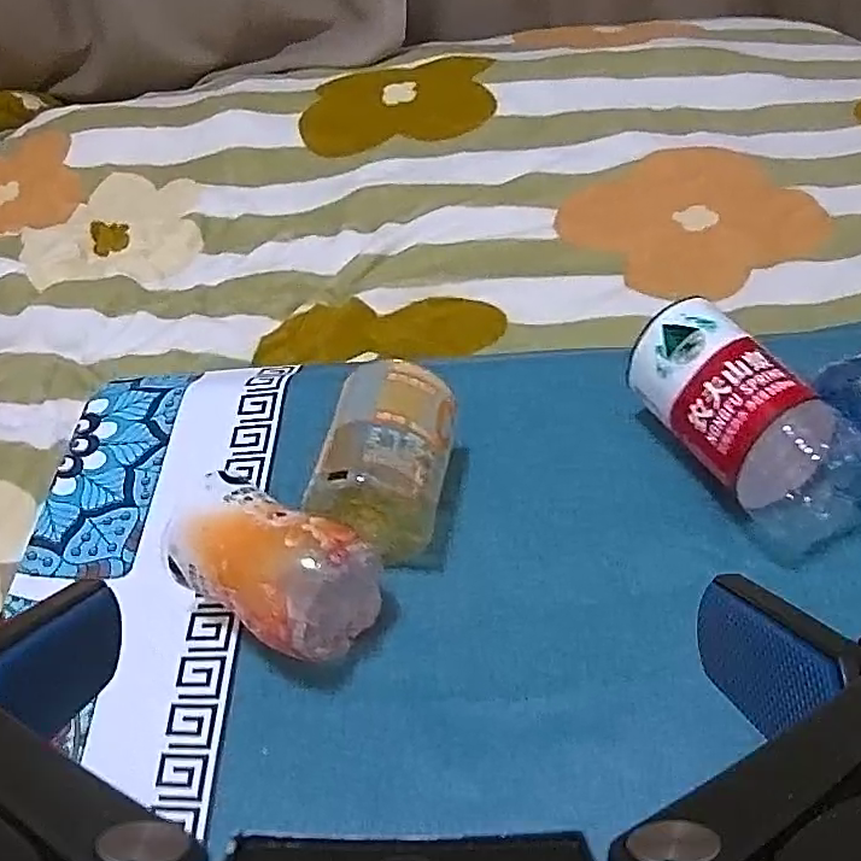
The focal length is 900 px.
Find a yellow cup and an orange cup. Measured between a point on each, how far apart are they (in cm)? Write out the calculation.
Yellow cup: at (386, 451), depth: about 38.8 cm
Orange cup: at (283, 584), depth: about 34.7 cm
Gap in the image plane: about 6.3 cm
Depth gap = 38.8 - 34.7 = 4.1 cm
Straight-line distance = sqrt(gap in the image plane^2 + depth gap^2) = sqrt(6.3^2 + 4.1^2) = 7.5 cm
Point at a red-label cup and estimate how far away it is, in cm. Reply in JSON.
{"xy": [748, 427], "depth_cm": 37.0}
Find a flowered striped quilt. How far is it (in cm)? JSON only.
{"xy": [428, 198], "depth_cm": 100.3}
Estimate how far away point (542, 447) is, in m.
0.454
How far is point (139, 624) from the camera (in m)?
0.402
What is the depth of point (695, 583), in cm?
37.8
